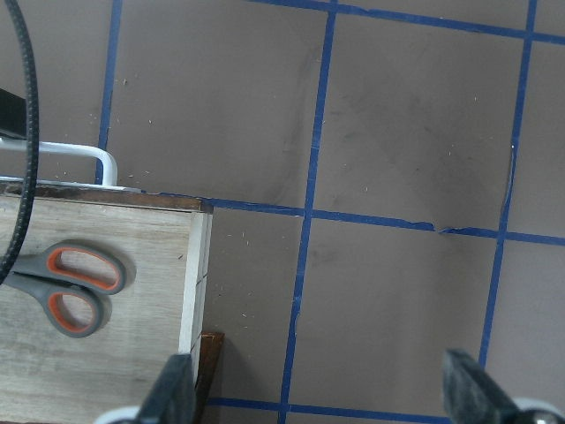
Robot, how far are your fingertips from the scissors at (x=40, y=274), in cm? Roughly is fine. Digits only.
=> 29
